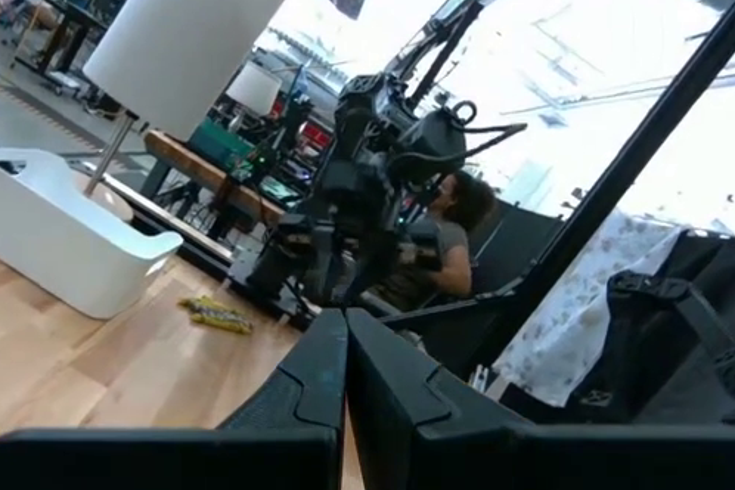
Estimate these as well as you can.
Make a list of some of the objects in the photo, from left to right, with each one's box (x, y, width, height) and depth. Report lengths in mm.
- small yellow object: [179, 297, 73, 38]; 623 mm
- green box: [187, 118, 67, 52]; 2034 mm
- white table lamp: [226, 62, 56, 71]; 2558 mm
- white floral cloth: [493, 210, 190, 197]; 2572 mm

